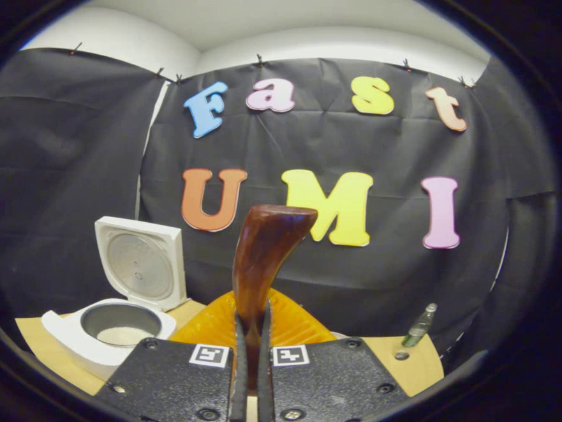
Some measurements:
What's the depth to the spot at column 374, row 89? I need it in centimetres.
67.0
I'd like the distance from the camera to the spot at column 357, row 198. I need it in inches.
27.3
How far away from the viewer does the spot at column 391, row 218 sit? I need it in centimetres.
64.7
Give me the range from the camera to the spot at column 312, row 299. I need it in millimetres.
673
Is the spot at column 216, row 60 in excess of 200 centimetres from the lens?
no
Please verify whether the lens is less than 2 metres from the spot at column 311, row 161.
yes
